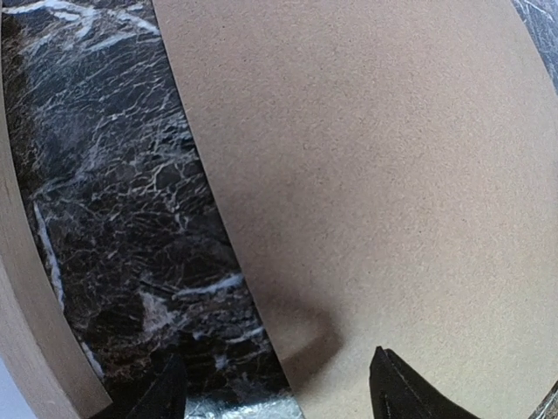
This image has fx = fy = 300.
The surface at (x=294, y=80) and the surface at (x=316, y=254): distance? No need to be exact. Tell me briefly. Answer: 3 inches
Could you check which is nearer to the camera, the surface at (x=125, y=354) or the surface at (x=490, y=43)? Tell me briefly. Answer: the surface at (x=125, y=354)
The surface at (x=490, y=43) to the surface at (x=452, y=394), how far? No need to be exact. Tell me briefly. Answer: That's roughly 9 inches.
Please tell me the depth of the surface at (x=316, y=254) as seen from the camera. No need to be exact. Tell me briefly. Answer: Its depth is about 4 inches.
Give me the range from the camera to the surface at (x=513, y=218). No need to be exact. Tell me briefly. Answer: Somewhere near 5 inches.
